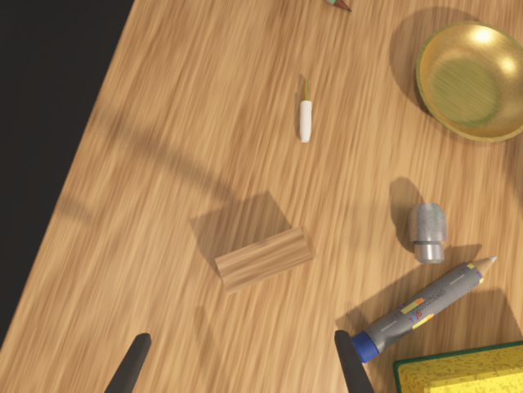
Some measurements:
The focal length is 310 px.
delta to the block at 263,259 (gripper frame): right 1.0 cm / up 0.7 cm / forward 5.0 cm
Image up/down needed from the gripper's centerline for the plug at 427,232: up
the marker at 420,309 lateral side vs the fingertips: right
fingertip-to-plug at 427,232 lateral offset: right 11.4 cm
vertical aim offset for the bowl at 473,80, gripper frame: up 10.3 cm
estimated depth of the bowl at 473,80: 23.7 cm
